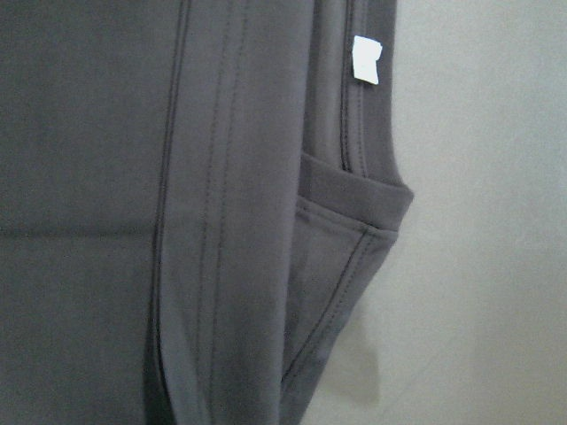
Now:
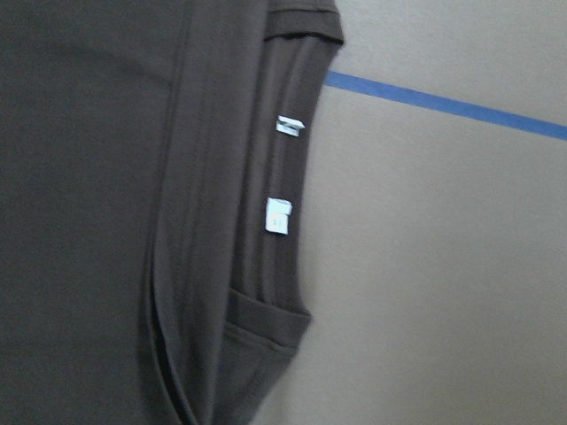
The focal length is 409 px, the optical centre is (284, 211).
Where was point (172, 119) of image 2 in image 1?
out of view
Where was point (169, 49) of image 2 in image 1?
out of view
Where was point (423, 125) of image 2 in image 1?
out of view
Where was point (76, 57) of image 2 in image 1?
out of view
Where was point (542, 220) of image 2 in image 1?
out of view
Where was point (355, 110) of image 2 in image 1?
out of view
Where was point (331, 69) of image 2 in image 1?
out of view
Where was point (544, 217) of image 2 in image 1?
out of view
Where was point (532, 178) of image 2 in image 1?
out of view
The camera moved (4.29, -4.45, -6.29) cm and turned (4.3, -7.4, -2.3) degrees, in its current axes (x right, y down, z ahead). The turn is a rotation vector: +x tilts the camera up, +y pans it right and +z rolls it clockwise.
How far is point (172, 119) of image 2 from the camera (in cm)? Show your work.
Same point in image 1: out of view, so can't triangulate
Depth ≈ 22.9 cm
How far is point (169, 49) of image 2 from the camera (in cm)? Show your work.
Same point in image 1: out of view, so can't triangulate
Depth ≈ 23.4 cm
